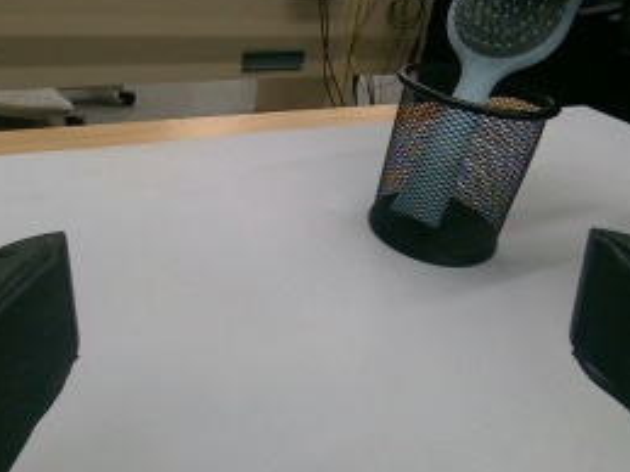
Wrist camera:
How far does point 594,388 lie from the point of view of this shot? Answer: 25.3 cm
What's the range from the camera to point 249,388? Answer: 21.8 cm
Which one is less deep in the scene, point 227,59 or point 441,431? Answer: Point 441,431
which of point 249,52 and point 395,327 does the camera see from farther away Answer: Point 249,52
